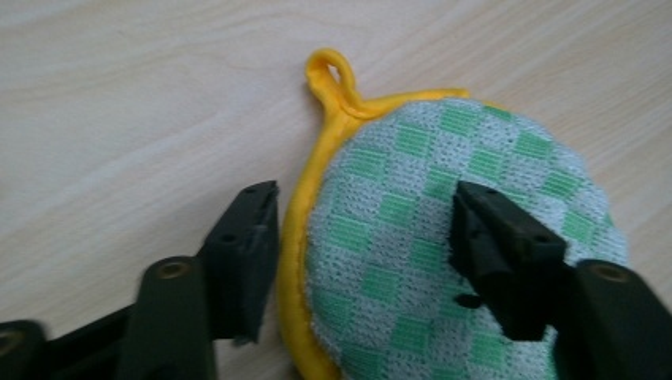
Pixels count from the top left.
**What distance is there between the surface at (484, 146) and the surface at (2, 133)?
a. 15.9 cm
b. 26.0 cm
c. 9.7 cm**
a.

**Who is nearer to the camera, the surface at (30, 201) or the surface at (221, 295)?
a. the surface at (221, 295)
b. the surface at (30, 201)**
a.

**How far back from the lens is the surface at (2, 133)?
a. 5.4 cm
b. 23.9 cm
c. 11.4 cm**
c.

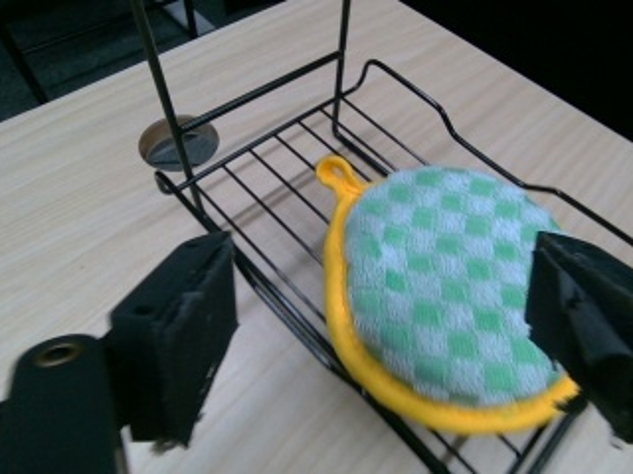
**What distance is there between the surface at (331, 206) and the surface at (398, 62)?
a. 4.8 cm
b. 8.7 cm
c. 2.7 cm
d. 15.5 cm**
d.

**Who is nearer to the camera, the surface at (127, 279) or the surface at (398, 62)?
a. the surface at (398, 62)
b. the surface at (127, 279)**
b.

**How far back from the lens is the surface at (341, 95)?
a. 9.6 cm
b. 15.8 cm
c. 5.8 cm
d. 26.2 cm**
d.

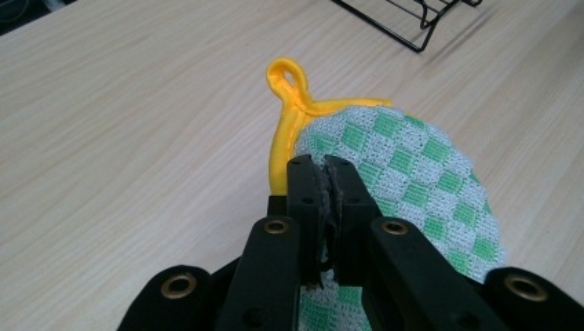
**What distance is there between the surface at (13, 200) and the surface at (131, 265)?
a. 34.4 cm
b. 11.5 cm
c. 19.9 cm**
b.

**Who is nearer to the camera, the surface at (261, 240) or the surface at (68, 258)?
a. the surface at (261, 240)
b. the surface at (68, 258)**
a.

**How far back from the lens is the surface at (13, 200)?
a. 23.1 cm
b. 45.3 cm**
a.

